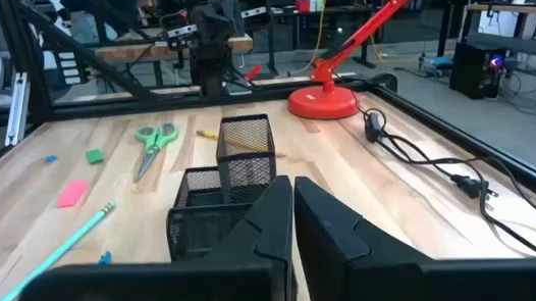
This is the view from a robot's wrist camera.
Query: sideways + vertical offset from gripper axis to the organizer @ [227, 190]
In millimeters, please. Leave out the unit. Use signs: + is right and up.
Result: (-48, -100)
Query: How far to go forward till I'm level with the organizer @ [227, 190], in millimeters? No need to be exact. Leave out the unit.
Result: 173
